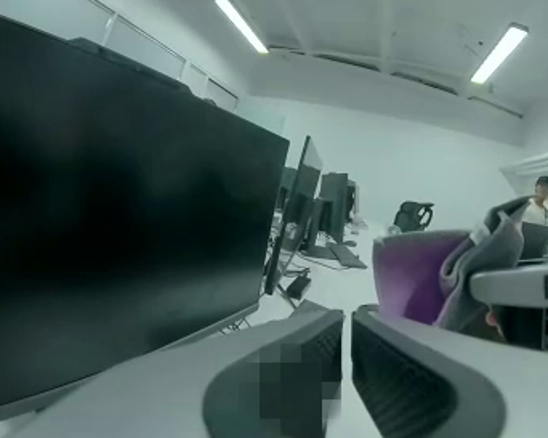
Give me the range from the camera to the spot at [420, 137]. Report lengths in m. 3.40m.
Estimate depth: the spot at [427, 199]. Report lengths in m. 3.41m.
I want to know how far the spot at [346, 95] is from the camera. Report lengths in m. 3.80m.
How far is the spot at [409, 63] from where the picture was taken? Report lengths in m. 2.79m.
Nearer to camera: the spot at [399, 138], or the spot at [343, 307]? The spot at [343, 307].
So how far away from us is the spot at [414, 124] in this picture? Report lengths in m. 3.43m.
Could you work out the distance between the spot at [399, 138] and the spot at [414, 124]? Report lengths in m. 0.39m.
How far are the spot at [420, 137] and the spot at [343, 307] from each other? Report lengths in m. 3.83m.
